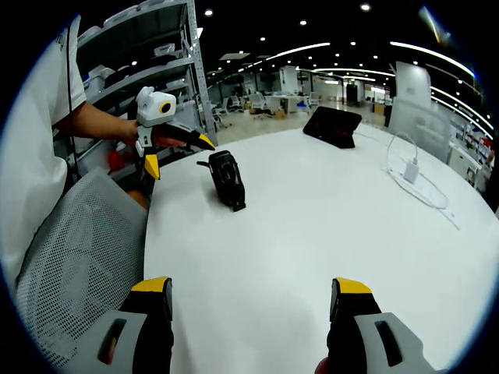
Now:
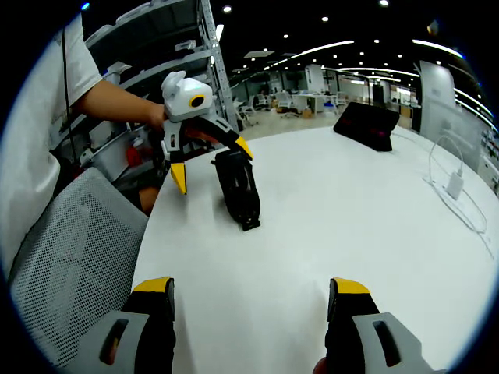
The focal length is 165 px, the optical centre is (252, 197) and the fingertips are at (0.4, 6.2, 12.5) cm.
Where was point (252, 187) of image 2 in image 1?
[239, 180]
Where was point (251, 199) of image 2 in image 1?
[239, 188]
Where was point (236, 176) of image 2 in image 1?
[228, 171]
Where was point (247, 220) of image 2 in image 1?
[236, 204]
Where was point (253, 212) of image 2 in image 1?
[240, 199]
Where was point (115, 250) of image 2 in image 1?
[120, 242]
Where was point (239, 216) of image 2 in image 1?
[230, 202]
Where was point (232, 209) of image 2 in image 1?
[224, 198]
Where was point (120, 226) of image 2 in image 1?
[124, 220]
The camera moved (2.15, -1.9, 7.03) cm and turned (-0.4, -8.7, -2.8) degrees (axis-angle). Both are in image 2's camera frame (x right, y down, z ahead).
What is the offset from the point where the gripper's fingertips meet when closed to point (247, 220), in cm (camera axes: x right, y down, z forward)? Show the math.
Same point in image 1: (236, 204)
Lens distortion: small
With the camera's turn undone = (236, 204) rotated by (0.4, 8.7, 2.8) degrees = (261, 203)
Disparity in y = 203 - 220 = -17 px
Pixels from centre = 203 - 197 = 6 px
Depth = (focal length · move down - pixels from centre · move ahead) / disparity = (165 · (-1.9) - 6 · 7.03) / (-17) = (-313.5 - 42.18) / (-17) = -355.68 / (-17) = 20.9 cm
Right of the camera = (x - centre x) · depth / focal length = (247 - 252) · 20.9 / 165 = -0.6 cm
Down from the camera = (y - centre y) · depth / focal length = (220 - 197) · 20.9 / 165 = 2.9 cm
Offset = (right, down, depth) - fingertips = (-0.6, 2.9, 20.9) - (0.4, 6.2, 12.5) = (-1.0, -3.3, 8.4) cm
Between the fingers? no
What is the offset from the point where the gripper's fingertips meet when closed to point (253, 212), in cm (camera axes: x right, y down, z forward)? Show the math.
Same point in image 1: (240, 199)
Lens distortion: small
With the camera's turn undone = (240, 199) rotated by (0.4, 8.7, 2.8) degrees = (265, 198)
Disparity in y = 198 - 212 = -14 px
Pixels from centre = 198 - 197 = 1 px
Depth = (focal length · move down - pixels from centre · move ahead) / disparity = (165 · (-1.9) - 1 · 7.03) / (-14) = (-313.5 - 7.03) / (-14) = -320.53 / (-14) = 22.9 cm
Right of the camera = (x - centre x) · depth / focal length = (253 - 252) · 22.9 / 165 = 0.1 cm
Down from the camera = (y - centre y) · depth / focal length = (212 - 197) · 22.9 / 165 = 2.1 cm
Offset = (right, down, depth) - fingertips = (0.1, 2.1, 22.9) - (0.4, 6.2, 12.5) = (-0.3, -4.1, 10.4) cm
Between the fingers? no
